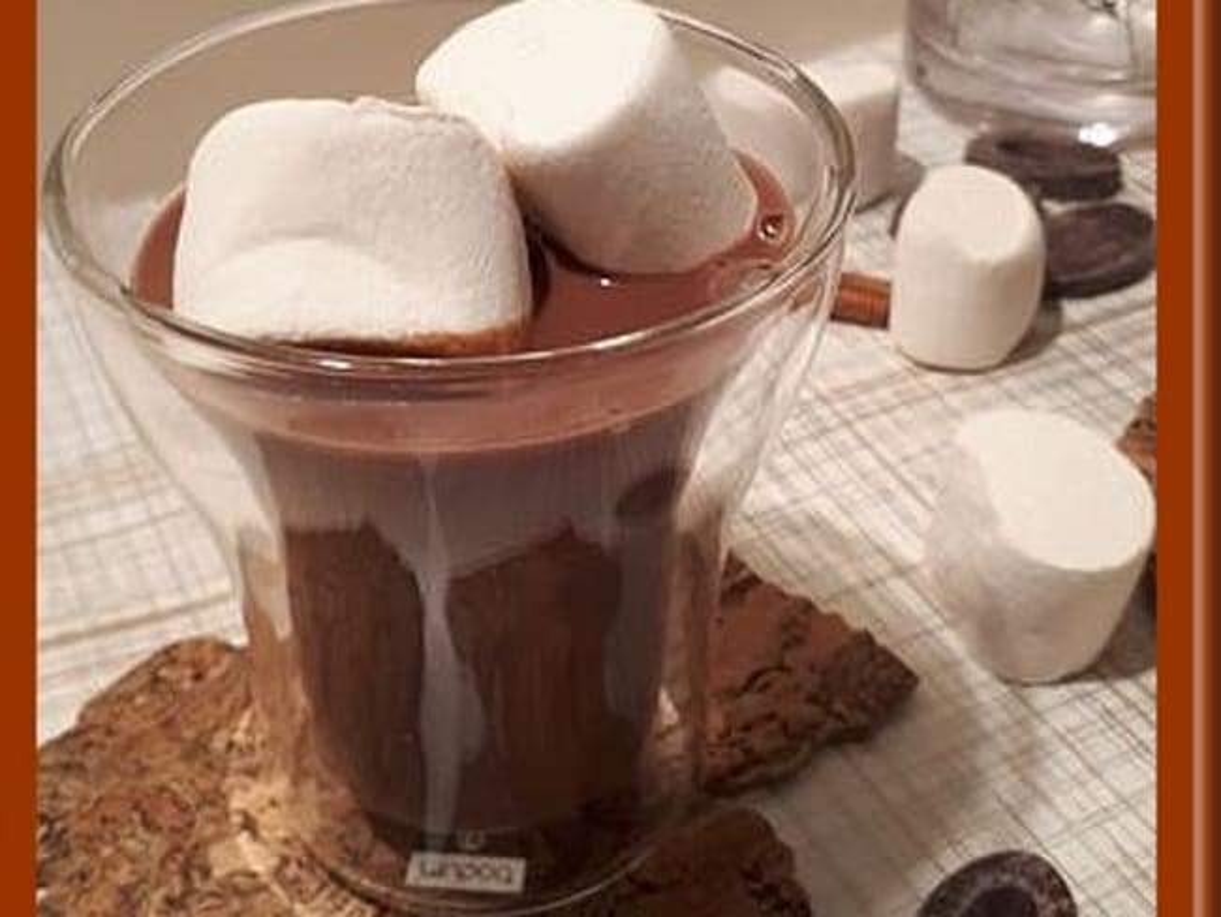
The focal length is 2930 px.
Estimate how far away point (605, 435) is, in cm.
30.8
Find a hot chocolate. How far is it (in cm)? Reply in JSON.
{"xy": [493, 581], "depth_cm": 32.0}
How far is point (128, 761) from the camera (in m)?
0.363
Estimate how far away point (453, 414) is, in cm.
30.0
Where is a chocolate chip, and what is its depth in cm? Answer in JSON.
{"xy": [1049, 164], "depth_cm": 48.1}
